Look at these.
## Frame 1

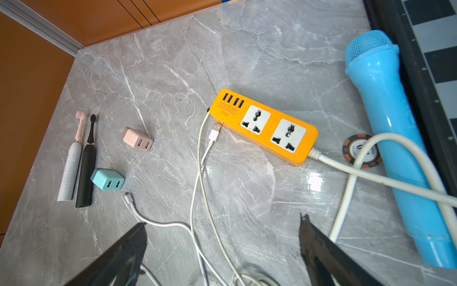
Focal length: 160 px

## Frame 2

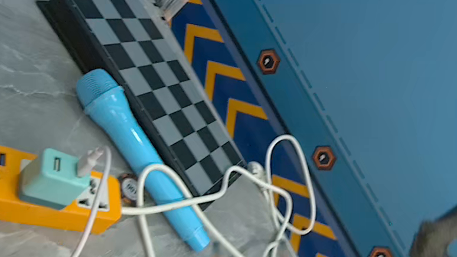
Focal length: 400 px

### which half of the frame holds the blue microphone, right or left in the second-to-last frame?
right

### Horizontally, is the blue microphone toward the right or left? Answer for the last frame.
left

